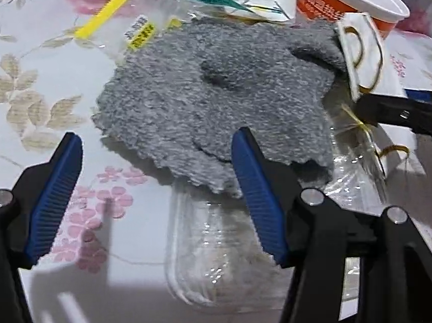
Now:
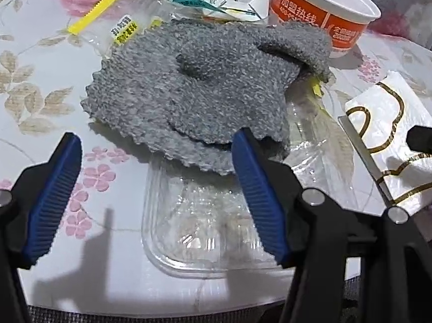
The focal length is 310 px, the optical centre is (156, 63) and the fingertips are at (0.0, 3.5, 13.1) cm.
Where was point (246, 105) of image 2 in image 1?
[283, 120]
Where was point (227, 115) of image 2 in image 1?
[260, 132]
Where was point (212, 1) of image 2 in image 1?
out of view
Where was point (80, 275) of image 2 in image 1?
[96, 311]
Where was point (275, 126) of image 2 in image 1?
[319, 148]
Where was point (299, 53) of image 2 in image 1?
[335, 59]
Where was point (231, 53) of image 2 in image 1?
[263, 60]
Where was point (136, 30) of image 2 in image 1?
[153, 32]
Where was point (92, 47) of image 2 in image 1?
[102, 51]
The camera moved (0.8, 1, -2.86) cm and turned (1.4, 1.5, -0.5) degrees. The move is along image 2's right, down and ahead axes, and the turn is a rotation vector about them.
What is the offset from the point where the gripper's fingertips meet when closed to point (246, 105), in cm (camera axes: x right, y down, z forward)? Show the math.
Match in image 1: (283, 120)
Lens distortion: too large to triangulate
Estimated depth ≈ 18.7 cm
Right of the camera ≈ 5.7 cm
Down from the camera ≈ 2.6 cm
Offset = (right, down, depth) - fingertips = (5.7, 2.6, 18.7) - (0.0, 3.5, 13.1) = (5.7, -0.9, 5.6) cm
Between the fingers? no
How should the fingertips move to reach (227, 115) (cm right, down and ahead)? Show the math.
Match in image 1: (260, 132)
Lens distortion: too large to triangulate
Estimated depth ≈ 19.5 cm
Right of the camera ≈ 4.6 cm
Down from the camera ≈ 3.4 cm
Offset = (right, down, depth) - fingertips = (4.6, 3.4, 19.5) - (0.0, 3.5, 13.1) = (4.6, -0.1, 6.4) cm
Between the fingers? no
